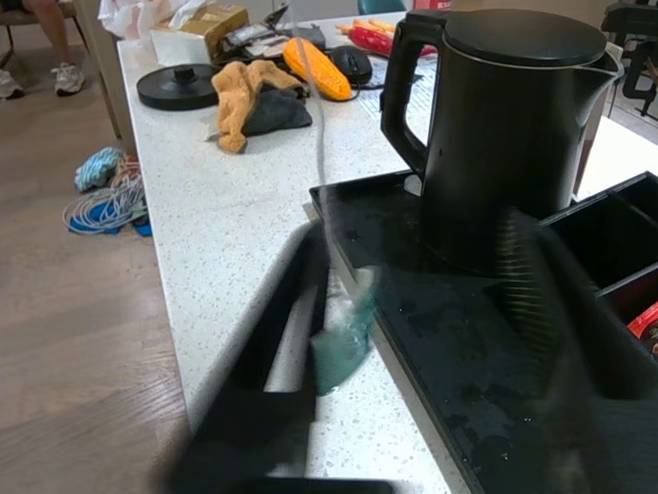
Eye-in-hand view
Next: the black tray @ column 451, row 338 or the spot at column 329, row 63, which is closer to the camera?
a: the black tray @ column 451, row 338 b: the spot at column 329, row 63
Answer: a
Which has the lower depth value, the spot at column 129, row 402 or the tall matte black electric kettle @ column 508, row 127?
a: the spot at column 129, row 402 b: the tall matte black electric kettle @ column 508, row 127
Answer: b
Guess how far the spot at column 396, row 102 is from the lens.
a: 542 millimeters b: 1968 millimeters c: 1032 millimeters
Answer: a
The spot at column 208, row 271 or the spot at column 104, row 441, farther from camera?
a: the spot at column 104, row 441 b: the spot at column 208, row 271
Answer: a
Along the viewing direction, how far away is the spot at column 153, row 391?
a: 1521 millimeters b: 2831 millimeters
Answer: a
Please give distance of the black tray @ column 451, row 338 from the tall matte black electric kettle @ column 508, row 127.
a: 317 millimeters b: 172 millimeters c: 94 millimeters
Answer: b
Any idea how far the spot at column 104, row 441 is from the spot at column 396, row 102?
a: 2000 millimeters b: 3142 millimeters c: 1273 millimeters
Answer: c
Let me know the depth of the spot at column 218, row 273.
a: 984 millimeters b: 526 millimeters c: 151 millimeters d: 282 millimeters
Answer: b
